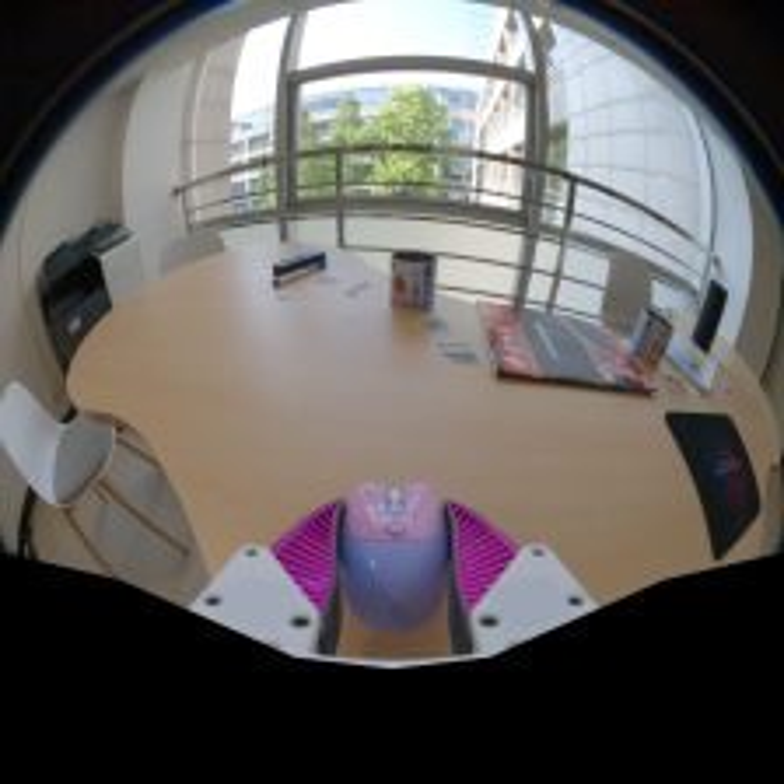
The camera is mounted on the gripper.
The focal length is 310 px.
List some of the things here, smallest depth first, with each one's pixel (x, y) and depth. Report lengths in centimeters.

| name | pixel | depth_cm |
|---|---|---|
| red and black book | [523, 344] | 40.1 |
| mug | [414, 274] | 43.3 |
| white chair | [628, 285] | 105.4 |
| white chair | [201, 243] | 109.9 |

